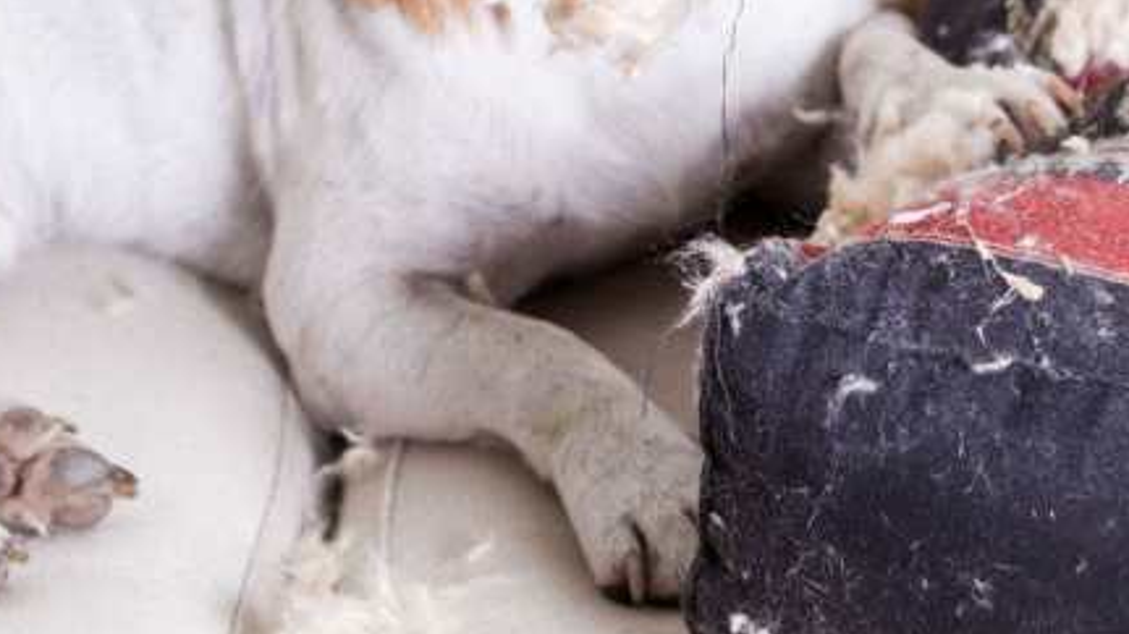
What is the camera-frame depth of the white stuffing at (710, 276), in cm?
93.0
